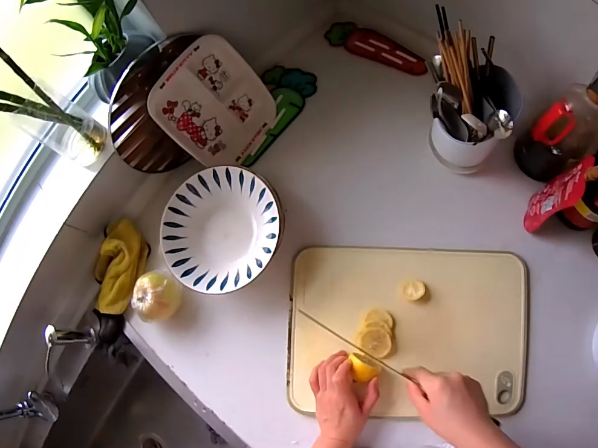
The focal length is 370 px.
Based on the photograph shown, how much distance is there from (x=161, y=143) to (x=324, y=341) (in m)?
0.439

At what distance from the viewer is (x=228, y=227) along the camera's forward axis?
0.608 metres

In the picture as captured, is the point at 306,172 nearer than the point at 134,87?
No

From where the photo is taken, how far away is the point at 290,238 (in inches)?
24.35

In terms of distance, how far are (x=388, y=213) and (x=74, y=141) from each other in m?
0.565

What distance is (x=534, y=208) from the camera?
0.529m

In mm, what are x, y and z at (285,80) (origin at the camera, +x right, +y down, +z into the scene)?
(-33, -284, 695)

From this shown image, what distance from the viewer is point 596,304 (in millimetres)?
483

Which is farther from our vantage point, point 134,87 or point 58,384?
point 58,384

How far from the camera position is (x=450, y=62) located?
0.473 m

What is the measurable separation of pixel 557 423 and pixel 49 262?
962 mm

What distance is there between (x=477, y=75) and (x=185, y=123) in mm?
471

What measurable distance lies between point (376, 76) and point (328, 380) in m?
0.567

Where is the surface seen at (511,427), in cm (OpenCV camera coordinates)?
(35.5, 34.1, 48.7)

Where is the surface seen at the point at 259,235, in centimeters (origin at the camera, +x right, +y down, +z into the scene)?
(-6.2, 1.8, 58.8)

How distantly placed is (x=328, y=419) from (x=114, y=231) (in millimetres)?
489

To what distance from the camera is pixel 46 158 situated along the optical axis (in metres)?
0.595

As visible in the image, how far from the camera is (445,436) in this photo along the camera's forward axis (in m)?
0.347

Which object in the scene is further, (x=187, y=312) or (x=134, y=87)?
(x=187, y=312)

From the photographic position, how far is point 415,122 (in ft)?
2.177

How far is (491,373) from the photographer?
1.631 feet
